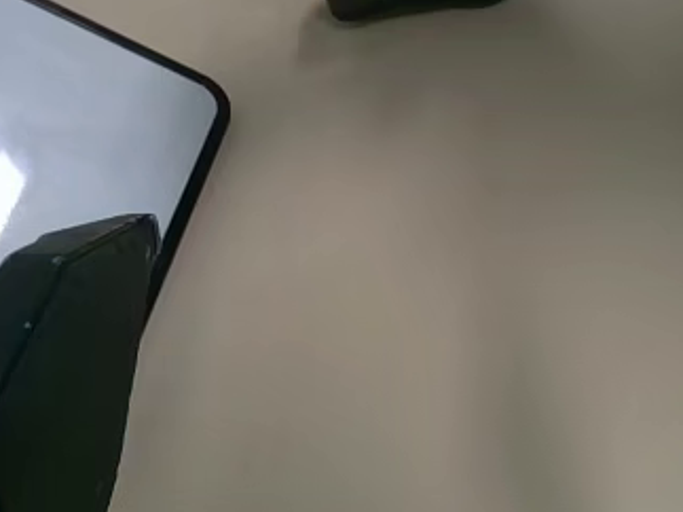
Q1. How far does the camera sit from the spot at pixel [527, 485] (centimeters)? Digits only.
A1. 19.4

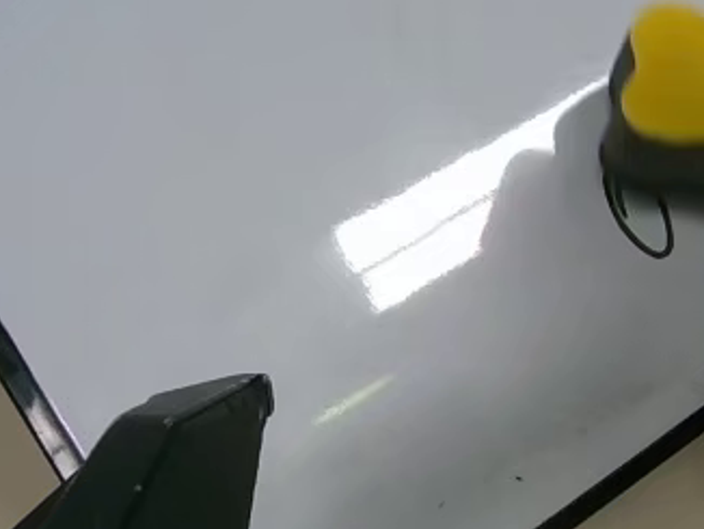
Q2. How far does the camera sit from the spot at pixel [346, 5] (centimeters)? Digits only.
A2. 20.2

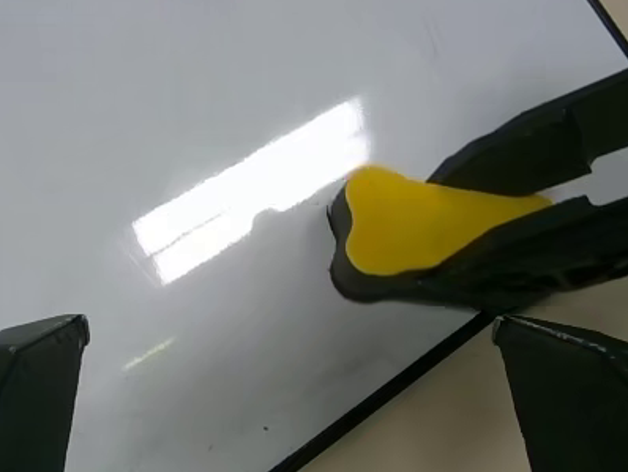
Q3. How far does the camera sit from the spot at pixel [212, 101] (centimeters)? Digits only.
A3. 19.8

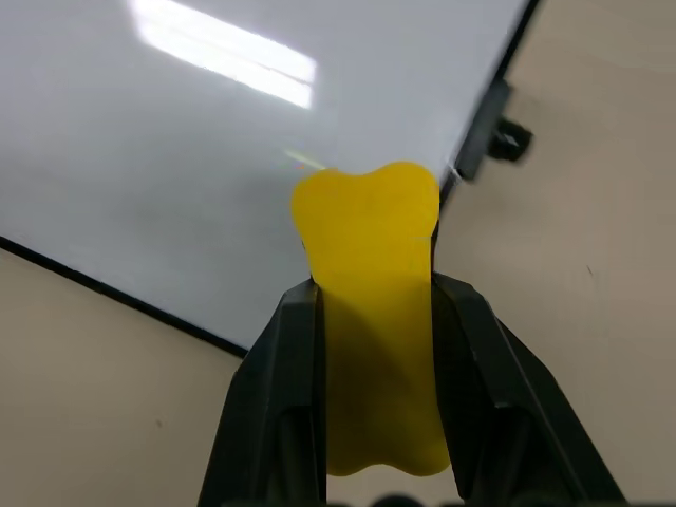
Q4. How far does the camera sit from the spot at pixel [348, 243] (centimeters)? Digits only.
A4. 9.0

